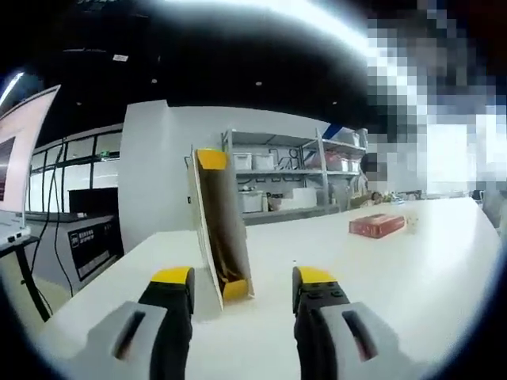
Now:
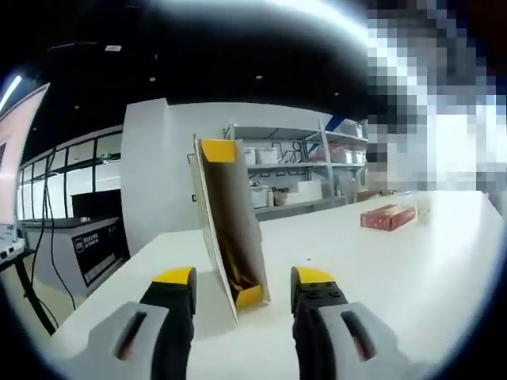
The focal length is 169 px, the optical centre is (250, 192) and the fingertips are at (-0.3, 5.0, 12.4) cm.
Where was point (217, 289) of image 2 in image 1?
[207, 282]
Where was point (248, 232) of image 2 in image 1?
[235, 231]
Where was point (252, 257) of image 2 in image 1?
[238, 254]
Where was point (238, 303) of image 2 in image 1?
[224, 294]
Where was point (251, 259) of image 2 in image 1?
[238, 255]
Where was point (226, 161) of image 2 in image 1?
[219, 169]
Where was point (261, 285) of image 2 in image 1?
[246, 279]
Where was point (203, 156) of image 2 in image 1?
[198, 163]
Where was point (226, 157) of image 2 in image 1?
[219, 165]
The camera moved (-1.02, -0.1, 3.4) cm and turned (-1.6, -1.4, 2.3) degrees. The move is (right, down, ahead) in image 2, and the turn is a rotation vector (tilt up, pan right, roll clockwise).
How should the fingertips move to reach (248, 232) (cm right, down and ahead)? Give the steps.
In image 1: (235, 231)
Lens distortion: small
With the camera's turn undone = (235, 231) rotated by (1.6, 1.4, -2.3) degrees = (241, 226)
Disparity in x = 241 - 248 = -7 px, too small to triangulate
Depth ~ 21.1 cm
Right of the camera = (x - centre x) * depth / focal length = (248 - 250) * 21.1 / 169 = -0.2 cm
Down from the camera = (y - centre y) * depth / focal length = (232 - 192) * 21.1 / 169 = 5.0 cm
From the fingertips = (right, down, depth) - fingertips = (-0.2, 5.0, 21.1) - (-0.3, 5.0, 12.4) = (0.1, 0.0, 8.7) cm
Between the fingers? no
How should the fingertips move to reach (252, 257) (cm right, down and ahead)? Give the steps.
In image 1: (238, 254)
Lens distortion: small
With the camera's turn undone = (238, 254) rotated by (1.6, 1.4, -2.3) degrees = (245, 249)
Disparity in y = 249 - 257 = -8 px, too small to triangulate
Depth ~ 21.4 cm
Right of the camera ~ 0.3 cm
Down from the camera ~ 8.7 cm
From the fingertips = (right, down, depth) - fingertips = (0.3, 8.7, 21.4) - (-0.3, 5.0, 12.4) = (0.6, 3.7, 9.0) cm
Between the fingers? no
